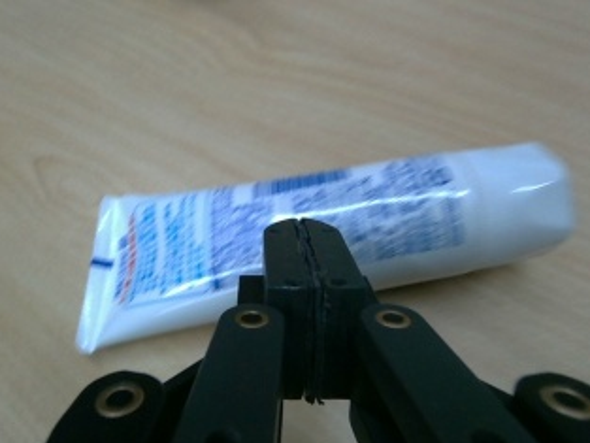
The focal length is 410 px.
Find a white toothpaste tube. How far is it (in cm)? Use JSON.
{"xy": [440, 215], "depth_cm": 12.0}
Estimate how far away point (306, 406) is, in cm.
12.3
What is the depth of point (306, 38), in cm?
21.6
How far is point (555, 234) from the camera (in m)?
0.123
